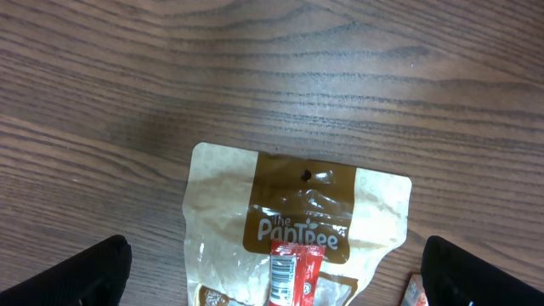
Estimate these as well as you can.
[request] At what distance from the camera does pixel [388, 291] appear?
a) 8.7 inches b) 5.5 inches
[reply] a
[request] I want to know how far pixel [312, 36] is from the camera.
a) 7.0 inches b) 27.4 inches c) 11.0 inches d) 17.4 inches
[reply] a
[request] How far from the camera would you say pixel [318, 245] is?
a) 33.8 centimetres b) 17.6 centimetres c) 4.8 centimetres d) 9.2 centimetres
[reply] b
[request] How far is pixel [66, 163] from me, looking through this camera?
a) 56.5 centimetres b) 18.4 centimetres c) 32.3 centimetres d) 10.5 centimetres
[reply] b
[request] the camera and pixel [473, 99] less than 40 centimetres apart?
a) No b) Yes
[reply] b
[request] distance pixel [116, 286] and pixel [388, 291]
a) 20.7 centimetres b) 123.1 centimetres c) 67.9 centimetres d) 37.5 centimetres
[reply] a
